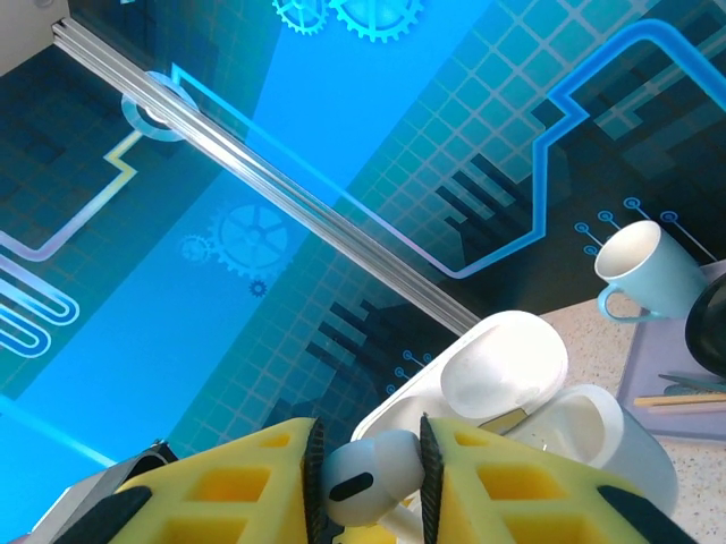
What is the depth value of the white earbud at pixel (369, 477), in centimetres?
Answer: Estimated at 8.2 centimetres.
What is the depth value of the case at pixel (498, 384), in centimetres?
Answer: Estimated at 10.0 centimetres.
What is the depth value of the spot at pixel (698, 524), in centimetres?
Answer: Estimated at 38.0 centimetres.
What is the depth value of the spot at pixel (330, 161), in centimetres?
Answer: Estimated at 73.0 centimetres.
